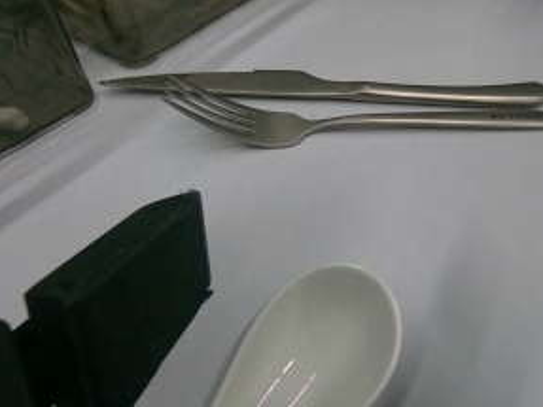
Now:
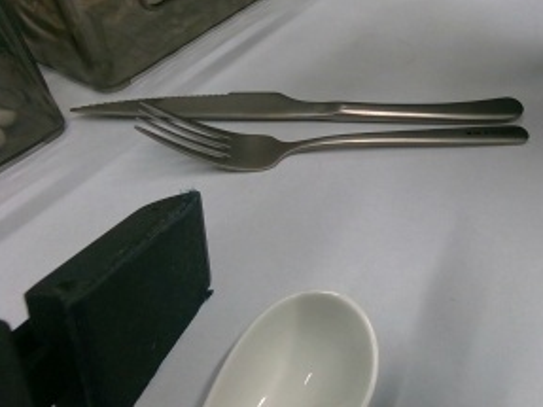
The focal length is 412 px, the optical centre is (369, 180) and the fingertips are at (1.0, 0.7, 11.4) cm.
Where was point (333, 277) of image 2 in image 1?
[352, 255]
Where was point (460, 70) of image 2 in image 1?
[487, 52]
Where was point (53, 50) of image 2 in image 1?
[84, 24]
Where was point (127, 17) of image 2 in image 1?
out of view
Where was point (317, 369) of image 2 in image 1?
[337, 347]
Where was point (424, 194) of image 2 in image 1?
[447, 176]
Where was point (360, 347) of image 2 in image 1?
[382, 321]
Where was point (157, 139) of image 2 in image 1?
[186, 112]
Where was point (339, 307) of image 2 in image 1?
[361, 280]
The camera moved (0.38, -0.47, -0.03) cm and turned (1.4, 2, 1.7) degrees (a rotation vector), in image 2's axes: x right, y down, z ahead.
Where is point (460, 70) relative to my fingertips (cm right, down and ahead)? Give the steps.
In image 1: (487, 52)
Lens distortion: small
With the camera's turn undone = (487, 52) rotated by (-1.4, -2, -1.7) degrees = (467, 61)
Shift in y = 61 - 70 = -9 px, too small to triangulate
Depth ≈ 26.7 cm
Right of the camera = (x - centre x) * depth / focal length = (460 - 369) * 26.7 / 412 = 5.9 cm
Down from the camera = (y - centre y) * depth / focal length = (70 - 180) * 26.7 / 412 = -7.1 cm
Offset = (right, down, depth) - fingertips = (5.9, -7.1, 26.7) - (1.0, 0.7, 11.4) = (4.9, -7.8, 15.3) cm
Is that point where the fingertips would close? no
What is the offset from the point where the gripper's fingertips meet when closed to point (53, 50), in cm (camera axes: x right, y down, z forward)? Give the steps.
In image 1: (84, 24)
Lens distortion: small
With the camera's turn undone = (84, 24) rotated by (-1.4, -2, -1.7) degrees = (60, 40)
Shift in y = 40 - 50 = -10 px
Pixels from centre = 40 - 180 = -140 px
Depth = (focal length * move down - pixels from centre * move ahead) / shift = (412 * (-0.47) - (-140) * (-0.03)) / (-10) = (-193.64 - 4.2) / (-10) = -197.84 / (-10) = 19.8 cm
Right of the camera = (x - centre x) * depth / focal length = (53 - 369) * 19.8 / 412 = -15.2 cm
Down from the camera = (y - centre y) * depth / focal length = (50 - 180) * 19.8 / 412 = -6.2 cm
Offset = (right, down, depth) - fingertips = (-15.2, -6.2, 19.8) - (1.0, 0.7, 11.4) = (-16.2, -6.9, 8.4) cm
Is that point where the fingertips would close? no
